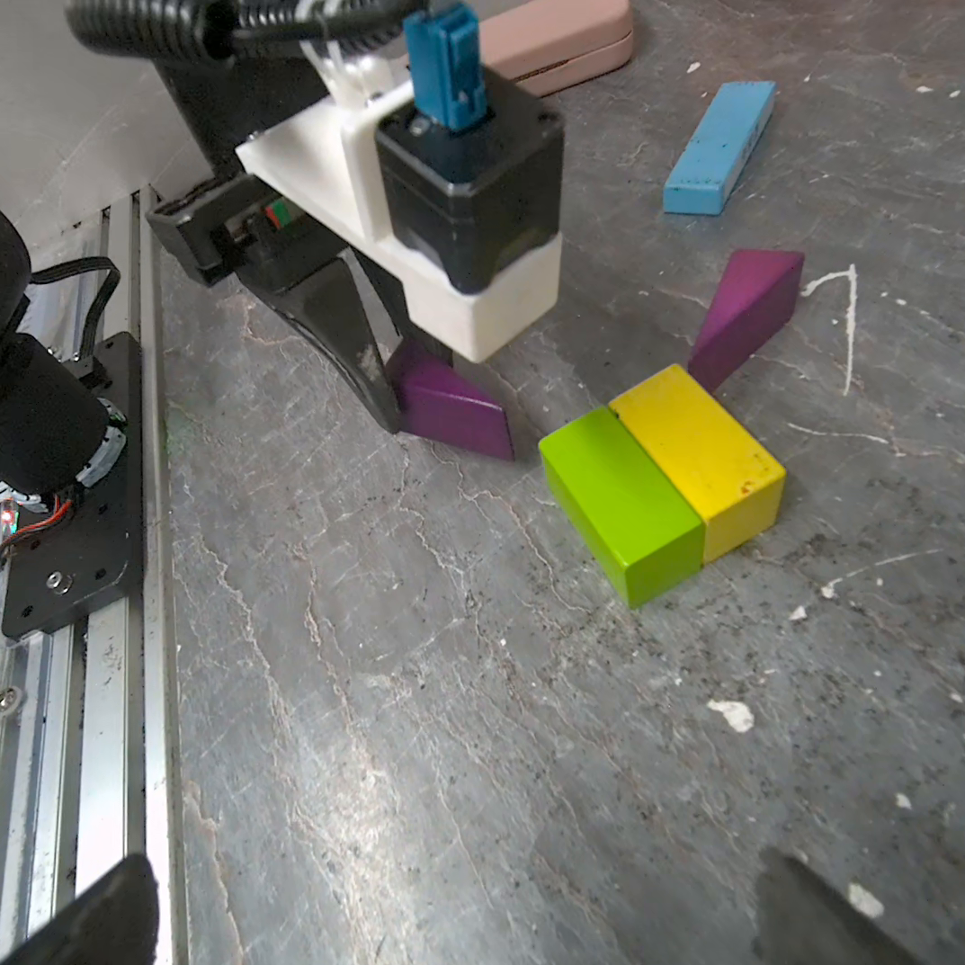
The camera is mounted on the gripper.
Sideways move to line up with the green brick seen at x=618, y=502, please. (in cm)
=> 4.8 cm right to line up with the green brick seen at x=618, y=502.
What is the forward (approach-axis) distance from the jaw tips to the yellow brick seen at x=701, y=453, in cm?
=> That'd be 12.9 cm.
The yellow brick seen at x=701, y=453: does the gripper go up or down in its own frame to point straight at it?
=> For pointing at the yellow brick seen at x=701, y=453, the required vertical shift in the end effector's frame is up.
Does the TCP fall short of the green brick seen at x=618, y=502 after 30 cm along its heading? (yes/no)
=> No
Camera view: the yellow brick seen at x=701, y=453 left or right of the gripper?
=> For the yellow brick seen at x=701, y=453, it's right.
